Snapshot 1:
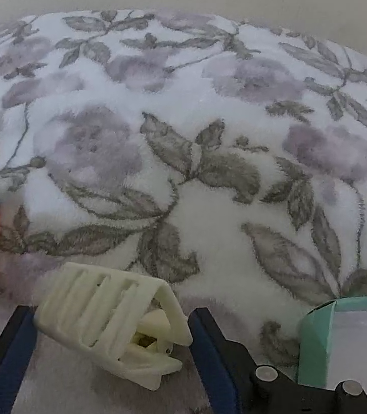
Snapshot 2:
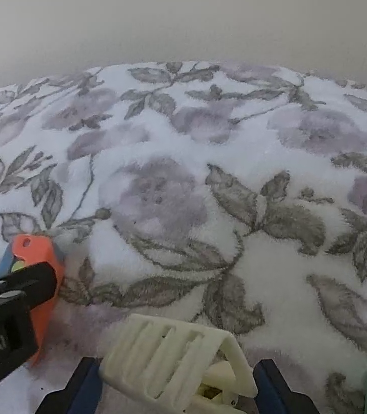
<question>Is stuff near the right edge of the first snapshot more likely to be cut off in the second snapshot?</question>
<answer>Yes</answer>
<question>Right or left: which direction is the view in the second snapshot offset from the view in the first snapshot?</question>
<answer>Left</answer>
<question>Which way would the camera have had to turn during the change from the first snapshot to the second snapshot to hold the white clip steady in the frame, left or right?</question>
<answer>Right</answer>
